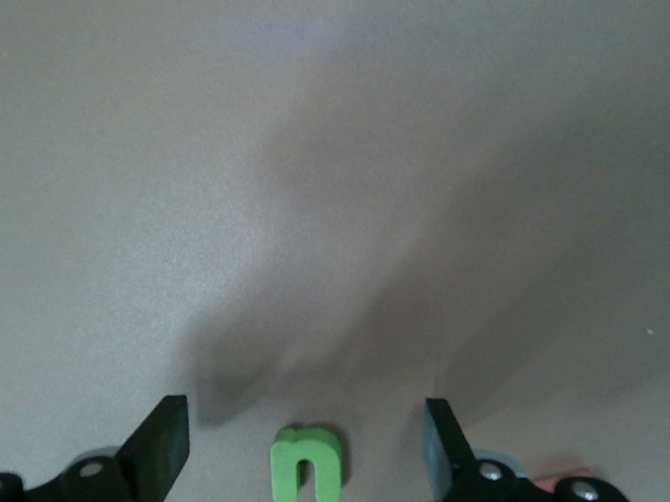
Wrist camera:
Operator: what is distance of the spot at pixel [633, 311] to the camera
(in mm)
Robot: About 148 mm
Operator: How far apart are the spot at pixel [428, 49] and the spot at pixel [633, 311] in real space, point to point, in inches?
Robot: About 4.2 in
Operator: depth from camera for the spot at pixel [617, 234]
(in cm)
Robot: About 14.6 cm
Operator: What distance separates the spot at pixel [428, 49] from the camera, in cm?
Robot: About 14.2 cm
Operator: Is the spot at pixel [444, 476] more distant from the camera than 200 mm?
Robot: No
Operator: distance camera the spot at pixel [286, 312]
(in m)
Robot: About 0.156 m
